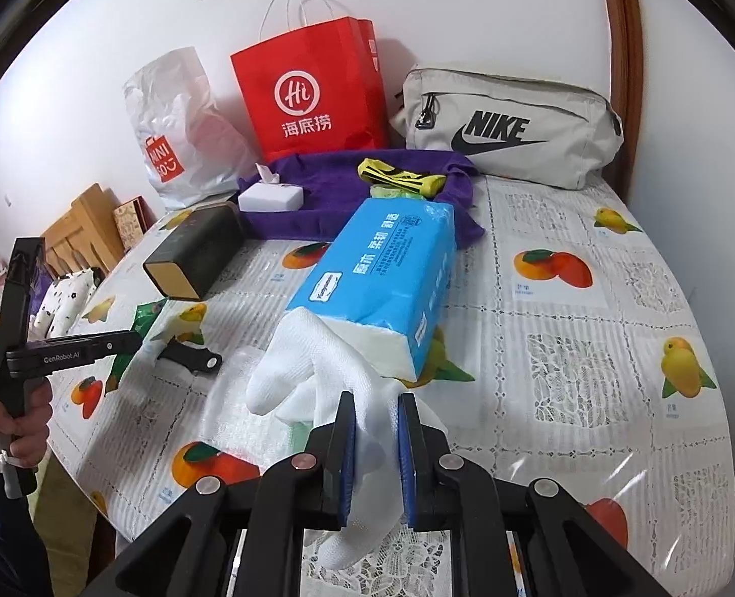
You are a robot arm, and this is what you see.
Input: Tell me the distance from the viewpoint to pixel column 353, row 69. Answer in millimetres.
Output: about 391 mm
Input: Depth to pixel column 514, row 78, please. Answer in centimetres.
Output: about 34.0 cm
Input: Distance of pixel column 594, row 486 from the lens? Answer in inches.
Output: about 5.0 in
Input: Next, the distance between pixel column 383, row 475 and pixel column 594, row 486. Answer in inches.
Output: about 5.7 in
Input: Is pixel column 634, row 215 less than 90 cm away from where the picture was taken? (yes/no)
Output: yes
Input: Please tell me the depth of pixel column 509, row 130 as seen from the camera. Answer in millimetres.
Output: about 368 mm
